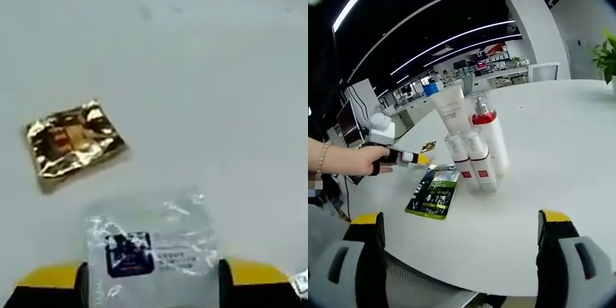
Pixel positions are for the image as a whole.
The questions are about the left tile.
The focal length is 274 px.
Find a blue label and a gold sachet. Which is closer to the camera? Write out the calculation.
Blue label: pixel (143, 249), depth ≈ 14.0 cm
Gold sachet: pixel (75, 142), depth ≈ 18.7 cm
Comparison: 14.0 < 18.7
Closer: blue label
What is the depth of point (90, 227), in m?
0.149
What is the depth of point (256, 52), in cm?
27.0
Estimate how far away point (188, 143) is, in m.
0.187
